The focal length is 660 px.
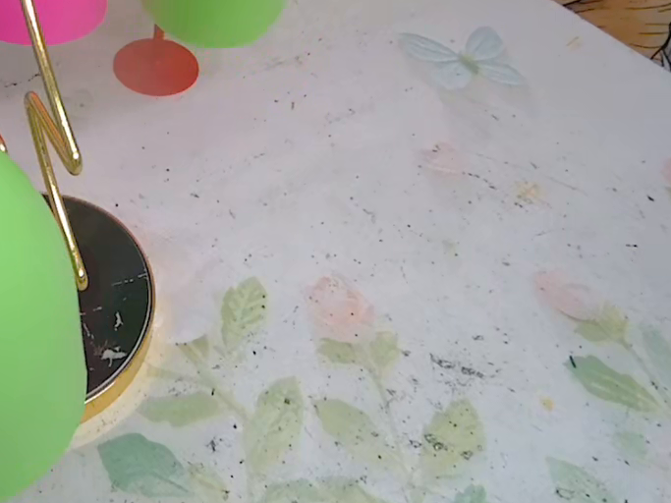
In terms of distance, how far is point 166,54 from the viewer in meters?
0.564

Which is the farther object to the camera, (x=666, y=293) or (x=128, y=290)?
(x=666, y=293)

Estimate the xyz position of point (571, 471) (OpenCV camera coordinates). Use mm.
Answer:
(121, 113, 427)

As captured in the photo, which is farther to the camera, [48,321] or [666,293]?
[666,293]

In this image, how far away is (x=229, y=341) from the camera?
16.15 inches

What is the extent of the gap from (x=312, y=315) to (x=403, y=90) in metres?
0.254

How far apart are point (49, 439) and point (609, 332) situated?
402 millimetres

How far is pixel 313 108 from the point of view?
1.866 feet

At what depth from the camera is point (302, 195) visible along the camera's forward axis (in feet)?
1.648

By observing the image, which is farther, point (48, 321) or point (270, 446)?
point (270, 446)

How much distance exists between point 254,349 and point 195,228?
9.6 centimetres

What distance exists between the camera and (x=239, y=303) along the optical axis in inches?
16.86

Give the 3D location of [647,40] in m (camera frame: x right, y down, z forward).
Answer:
(0.311, -0.211, 0.810)

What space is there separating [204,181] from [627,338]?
0.294 metres

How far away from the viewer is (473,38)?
69.1 centimetres

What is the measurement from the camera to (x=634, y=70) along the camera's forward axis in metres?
0.718

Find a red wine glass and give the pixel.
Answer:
(154, 66)

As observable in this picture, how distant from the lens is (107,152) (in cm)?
47.6
